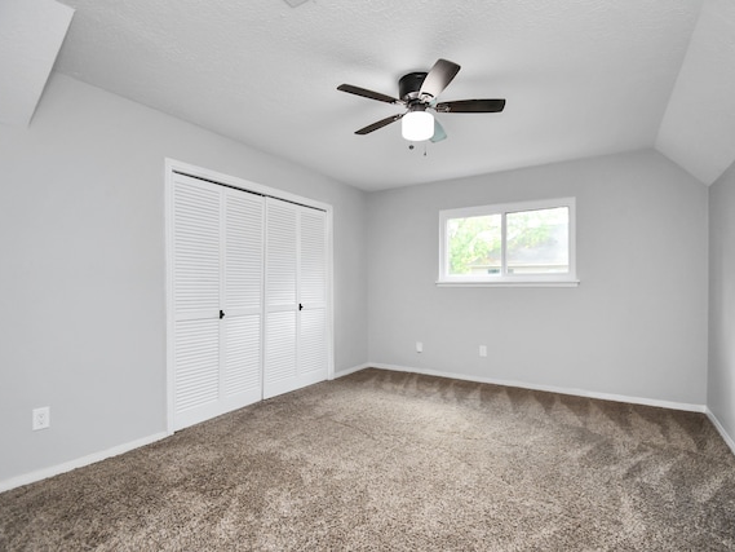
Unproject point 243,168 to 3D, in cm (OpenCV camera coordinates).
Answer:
(-114, -99, 355)

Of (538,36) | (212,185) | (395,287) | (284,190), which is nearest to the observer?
(538,36)

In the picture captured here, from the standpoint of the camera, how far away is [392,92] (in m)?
2.58

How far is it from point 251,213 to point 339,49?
6.22 feet

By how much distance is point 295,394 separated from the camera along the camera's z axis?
12.9 ft

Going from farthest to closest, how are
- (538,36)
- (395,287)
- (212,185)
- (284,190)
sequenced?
(395,287) → (284,190) → (212,185) → (538,36)

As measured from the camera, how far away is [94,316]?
8.27ft

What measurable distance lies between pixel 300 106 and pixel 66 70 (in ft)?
4.59

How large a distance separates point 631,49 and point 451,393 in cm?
318

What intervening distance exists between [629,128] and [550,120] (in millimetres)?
717

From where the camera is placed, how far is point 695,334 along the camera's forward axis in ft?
11.1

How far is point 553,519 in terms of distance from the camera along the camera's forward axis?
1.86 m

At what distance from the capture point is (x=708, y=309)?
332 cm

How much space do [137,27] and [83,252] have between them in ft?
4.52

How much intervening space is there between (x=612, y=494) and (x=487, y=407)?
1480 millimetres

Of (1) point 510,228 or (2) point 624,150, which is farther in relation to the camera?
(1) point 510,228

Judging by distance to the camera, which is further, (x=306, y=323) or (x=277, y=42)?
(x=306, y=323)

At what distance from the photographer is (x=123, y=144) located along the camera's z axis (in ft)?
8.83

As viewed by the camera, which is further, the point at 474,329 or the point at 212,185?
the point at 474,329

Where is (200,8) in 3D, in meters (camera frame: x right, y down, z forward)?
(-0.78, -1.26, 1.83)

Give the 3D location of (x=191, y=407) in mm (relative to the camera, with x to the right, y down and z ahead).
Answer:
(-1405, 1054, 3101)

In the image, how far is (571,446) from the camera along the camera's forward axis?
8.78 ft

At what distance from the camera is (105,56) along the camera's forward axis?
2211mm
